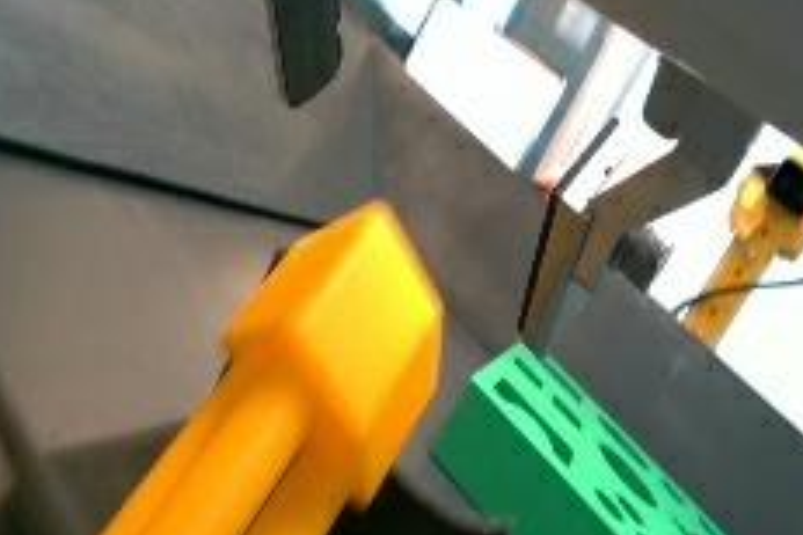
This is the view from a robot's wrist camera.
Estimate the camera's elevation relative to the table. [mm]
146
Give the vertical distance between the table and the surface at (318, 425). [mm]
74
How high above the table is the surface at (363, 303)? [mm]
100
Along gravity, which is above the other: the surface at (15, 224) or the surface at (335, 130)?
surface at (335, 130)
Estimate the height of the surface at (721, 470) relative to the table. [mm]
79
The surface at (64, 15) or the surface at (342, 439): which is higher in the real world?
surface at (342, 439)
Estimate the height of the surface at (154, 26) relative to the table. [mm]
65
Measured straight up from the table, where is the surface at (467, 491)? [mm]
0
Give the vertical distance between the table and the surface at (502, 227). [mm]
95
